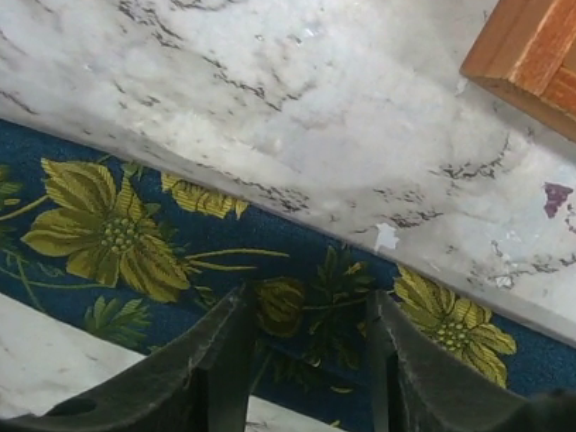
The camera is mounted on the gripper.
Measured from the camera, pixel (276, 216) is 6 inches away.
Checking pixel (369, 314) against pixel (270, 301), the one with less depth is pixel (369, 314).
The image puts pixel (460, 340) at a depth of 6 inches.
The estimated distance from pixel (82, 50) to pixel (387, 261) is 4 inches.
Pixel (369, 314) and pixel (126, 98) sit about 3 inches from each other.
